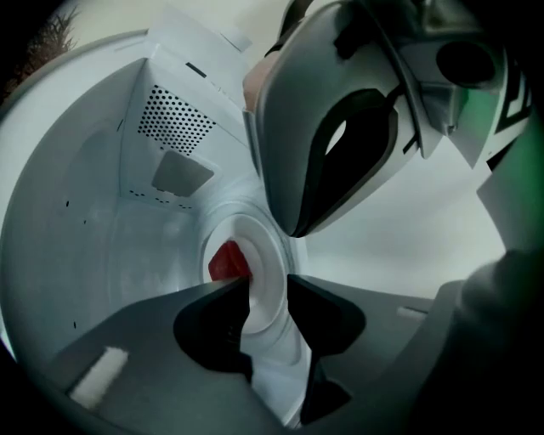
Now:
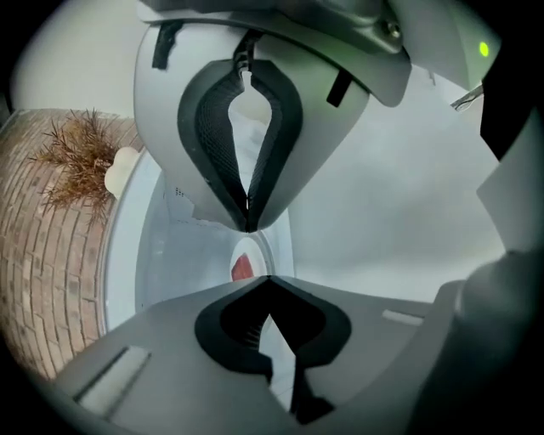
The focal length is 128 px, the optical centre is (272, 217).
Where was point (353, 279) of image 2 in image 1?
[384, 266]
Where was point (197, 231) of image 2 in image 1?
[154, 208]
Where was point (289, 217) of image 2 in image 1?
hidden
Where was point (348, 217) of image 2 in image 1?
[376, 196]
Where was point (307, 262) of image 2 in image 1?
[323, 251]
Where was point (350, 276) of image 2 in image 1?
[381, 263]
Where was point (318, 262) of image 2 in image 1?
[339, 250]
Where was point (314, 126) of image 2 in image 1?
moved
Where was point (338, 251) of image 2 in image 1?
[365, 235]
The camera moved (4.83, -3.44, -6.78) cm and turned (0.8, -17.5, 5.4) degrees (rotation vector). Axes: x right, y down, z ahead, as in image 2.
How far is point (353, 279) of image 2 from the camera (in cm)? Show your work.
Same point in image 1: (384, 266)
Lens distortion: too large to triangulate
Depth ≈ 13.0 cm
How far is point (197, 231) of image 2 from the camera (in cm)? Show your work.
Same point in image 1: (154, 208)
Lens distortion: too large to triangulate
Depth ≈ 32.7 cm
